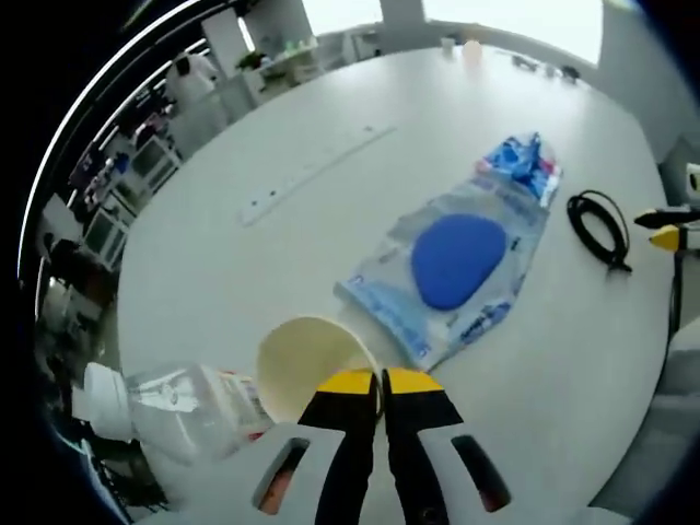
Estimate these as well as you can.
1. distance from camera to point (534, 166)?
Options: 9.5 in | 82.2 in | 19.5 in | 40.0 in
9.5 in
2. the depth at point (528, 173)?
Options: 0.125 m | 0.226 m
0.226 m
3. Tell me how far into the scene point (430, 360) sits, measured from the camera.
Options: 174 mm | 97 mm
174 mm
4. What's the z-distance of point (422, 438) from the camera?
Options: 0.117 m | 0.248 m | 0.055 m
0.055 m
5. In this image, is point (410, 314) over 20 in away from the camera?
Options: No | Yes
No
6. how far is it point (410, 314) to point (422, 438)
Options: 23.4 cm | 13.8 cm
13.8 cm
